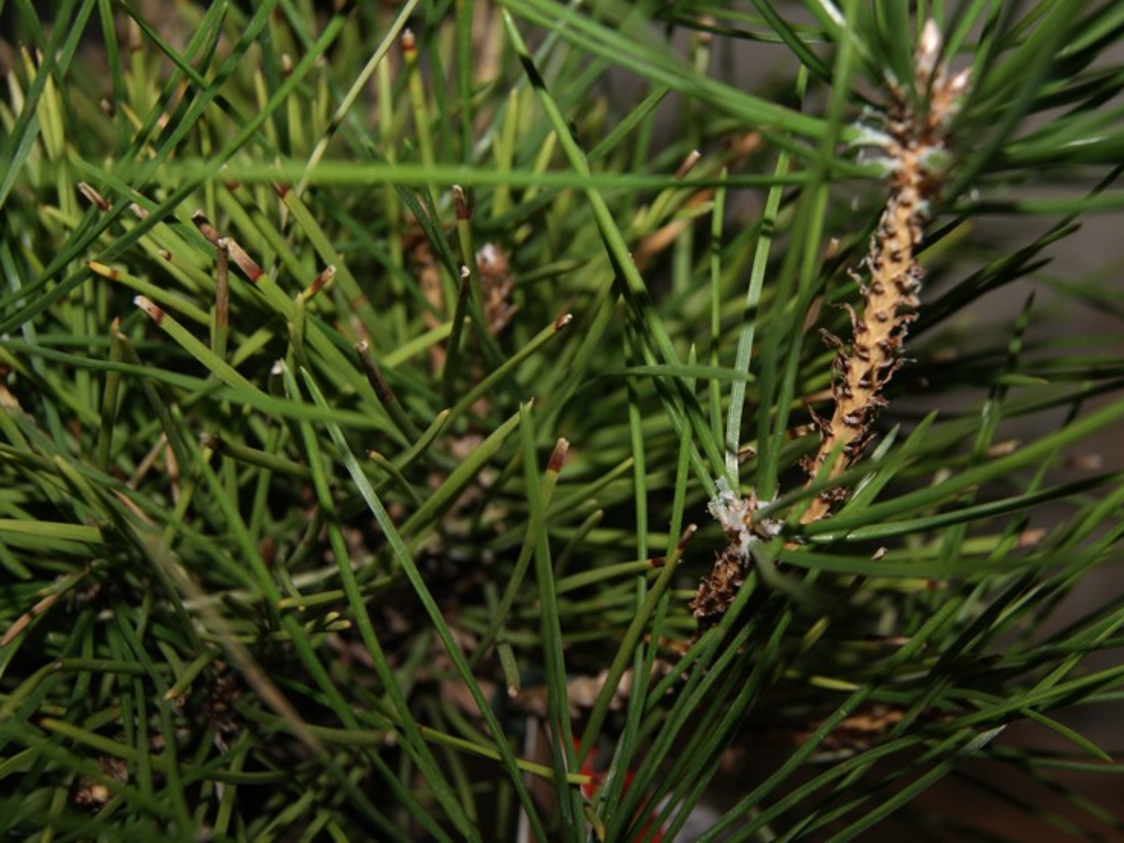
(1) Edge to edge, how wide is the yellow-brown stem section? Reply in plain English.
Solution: Best guess: 5 mm.
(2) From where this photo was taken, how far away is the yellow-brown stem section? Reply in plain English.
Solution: Depth: 179 mm.
